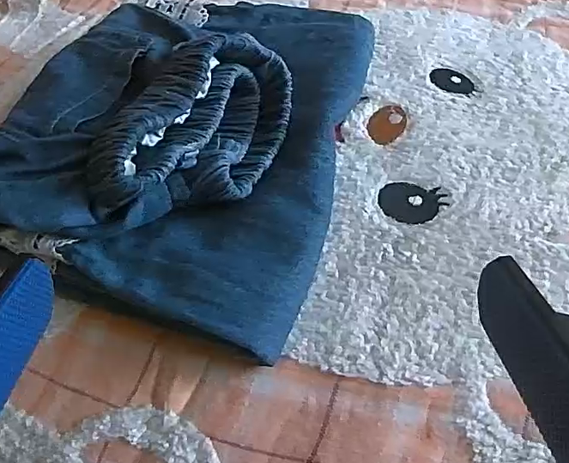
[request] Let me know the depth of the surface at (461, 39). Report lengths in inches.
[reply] 13.8 inches
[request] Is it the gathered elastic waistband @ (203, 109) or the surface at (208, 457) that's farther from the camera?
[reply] The gathered elastic waistband @ (203, 109)
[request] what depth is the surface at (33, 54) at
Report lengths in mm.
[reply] 361 millimeters
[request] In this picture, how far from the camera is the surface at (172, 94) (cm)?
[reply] 23.3 centimeters
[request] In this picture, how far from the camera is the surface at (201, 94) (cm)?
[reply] 24.3 centimeters
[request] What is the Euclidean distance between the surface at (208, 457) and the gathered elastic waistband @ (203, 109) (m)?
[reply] 0.155 meters
